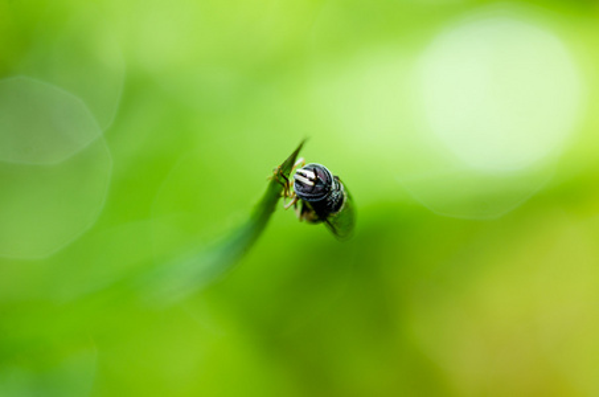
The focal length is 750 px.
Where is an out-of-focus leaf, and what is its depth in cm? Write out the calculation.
Pixel: (220, 250)
Opposite edges: (152, 299), (304, 140)
Apparent size = √((304 - 152)² + (299 - 140)²) = 220 px
Actual size ≈ 1.5 cm
Distance from the camera = focal length · actual size / apparent size = 750 · 1.5 / 220 = 5.1 cm
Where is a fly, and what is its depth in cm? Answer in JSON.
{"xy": [320, 199], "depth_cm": 6.0}
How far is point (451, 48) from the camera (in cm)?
7.6
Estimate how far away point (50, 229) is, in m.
0.075
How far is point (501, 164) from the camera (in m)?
0.068
